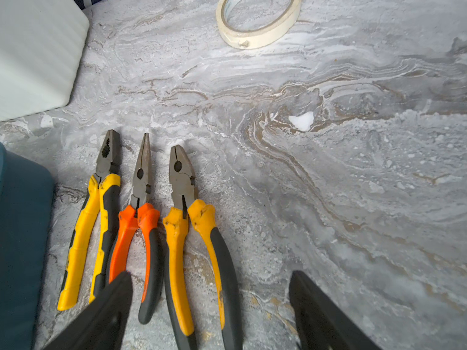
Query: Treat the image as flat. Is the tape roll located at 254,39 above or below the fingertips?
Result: In the image, the tape roll located at 254,39 is above the fingertips.
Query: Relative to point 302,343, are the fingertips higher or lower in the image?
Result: The fingertips are higher in the image.
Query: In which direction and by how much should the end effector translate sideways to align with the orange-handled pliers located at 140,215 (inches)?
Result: It's 2.7 in to the left.
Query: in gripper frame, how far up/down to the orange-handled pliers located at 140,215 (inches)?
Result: It's 1.4 in down.
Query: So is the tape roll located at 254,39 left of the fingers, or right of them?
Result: Right, I think.
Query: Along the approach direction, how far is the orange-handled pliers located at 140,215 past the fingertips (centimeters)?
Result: 9.0 cm or so.
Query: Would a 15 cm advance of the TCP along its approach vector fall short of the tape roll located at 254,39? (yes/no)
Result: Yes
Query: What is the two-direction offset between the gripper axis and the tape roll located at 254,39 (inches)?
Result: Move the gripper 1.7 in to the right and 4.0 in up.
